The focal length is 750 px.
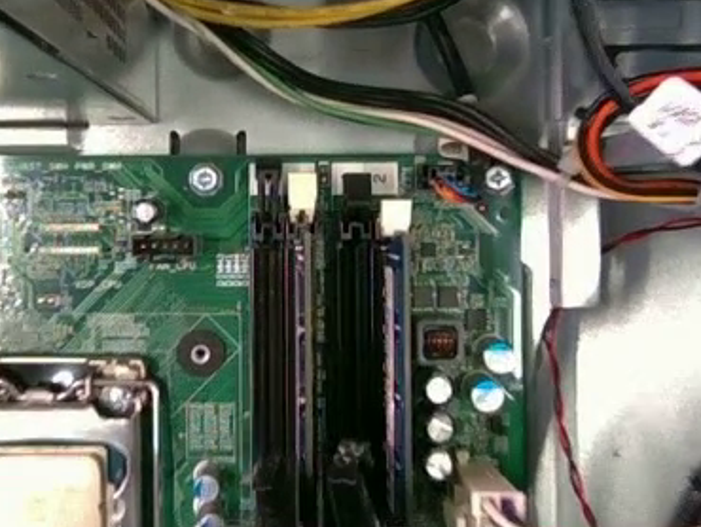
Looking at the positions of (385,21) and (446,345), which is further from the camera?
(446,345)

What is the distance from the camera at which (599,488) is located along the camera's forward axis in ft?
0.703

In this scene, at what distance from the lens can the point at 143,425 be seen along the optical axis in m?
0.183

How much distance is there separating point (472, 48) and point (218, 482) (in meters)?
0.128

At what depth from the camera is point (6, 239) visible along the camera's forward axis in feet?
0.587

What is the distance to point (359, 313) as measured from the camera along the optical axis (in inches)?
6.91

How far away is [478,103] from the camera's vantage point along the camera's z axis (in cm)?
19.7

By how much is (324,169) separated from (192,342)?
5.3cm

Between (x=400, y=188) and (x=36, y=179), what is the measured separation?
0.091 metres

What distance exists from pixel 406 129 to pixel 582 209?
5.0 cm

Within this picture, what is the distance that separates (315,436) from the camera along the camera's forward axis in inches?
6.93

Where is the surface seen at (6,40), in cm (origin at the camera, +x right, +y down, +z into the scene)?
(-4.3, -2.8, 8.8)

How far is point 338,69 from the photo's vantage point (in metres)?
0.190

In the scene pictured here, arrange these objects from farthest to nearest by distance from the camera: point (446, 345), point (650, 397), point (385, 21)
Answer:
point (650, 397) → point (446, 345) → point (385, 21)

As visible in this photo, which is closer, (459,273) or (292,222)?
(292,222)

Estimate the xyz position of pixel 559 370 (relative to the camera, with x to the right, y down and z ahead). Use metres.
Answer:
(0.054, 0.028, 0.207)

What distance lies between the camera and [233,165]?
7.24 inches

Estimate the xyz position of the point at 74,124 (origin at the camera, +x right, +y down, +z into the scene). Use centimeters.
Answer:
(-7.0, -3.5, 18.3)

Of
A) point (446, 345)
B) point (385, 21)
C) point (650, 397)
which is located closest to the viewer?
point (385, 21)

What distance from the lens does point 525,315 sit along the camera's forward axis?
202mm

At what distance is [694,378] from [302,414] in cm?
11.3

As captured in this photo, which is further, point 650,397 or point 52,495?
point 650,397

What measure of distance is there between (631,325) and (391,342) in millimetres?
80
